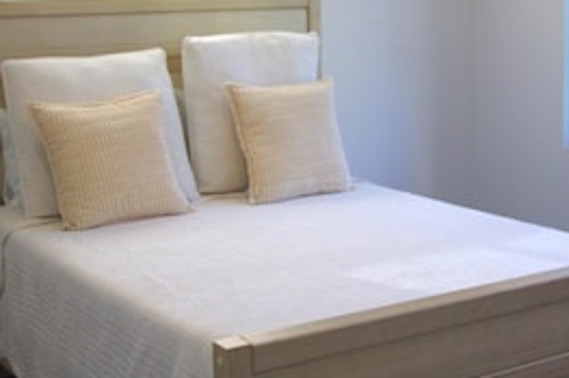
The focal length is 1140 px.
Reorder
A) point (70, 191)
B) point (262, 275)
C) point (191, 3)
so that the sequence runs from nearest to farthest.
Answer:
point (262, 275) → point (70, 191) → point (191, 3)

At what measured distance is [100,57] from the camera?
12.3ft

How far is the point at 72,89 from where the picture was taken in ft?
11.8

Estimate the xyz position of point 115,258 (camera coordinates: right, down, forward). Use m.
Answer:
(-0.45, 0.18, 3.06)

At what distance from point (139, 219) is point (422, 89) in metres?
1.66

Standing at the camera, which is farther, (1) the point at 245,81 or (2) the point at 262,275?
(1) the point at 245,81

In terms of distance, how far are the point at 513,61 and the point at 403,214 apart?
137 centimetres

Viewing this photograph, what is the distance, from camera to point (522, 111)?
461cm

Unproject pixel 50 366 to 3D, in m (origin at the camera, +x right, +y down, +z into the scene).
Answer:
(-0.61, 0.47, 3.05)

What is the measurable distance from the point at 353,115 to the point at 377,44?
0.31 m

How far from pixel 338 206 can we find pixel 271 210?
224 millimetres

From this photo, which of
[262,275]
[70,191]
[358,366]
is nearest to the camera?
[358,366]

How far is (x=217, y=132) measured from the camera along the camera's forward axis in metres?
3.85

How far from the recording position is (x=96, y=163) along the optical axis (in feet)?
11.2

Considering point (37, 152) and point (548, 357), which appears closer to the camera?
point (548, 357)

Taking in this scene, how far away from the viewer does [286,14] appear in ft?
14.0

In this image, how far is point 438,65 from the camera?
15.5 feet

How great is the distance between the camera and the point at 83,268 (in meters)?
2.98

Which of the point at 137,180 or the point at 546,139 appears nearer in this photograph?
the point at 137,180

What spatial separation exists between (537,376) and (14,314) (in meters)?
1.55

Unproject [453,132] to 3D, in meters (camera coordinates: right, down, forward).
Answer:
(0.72, -0.24, 4.80)

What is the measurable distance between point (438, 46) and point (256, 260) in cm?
199

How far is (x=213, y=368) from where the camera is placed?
7.24ft
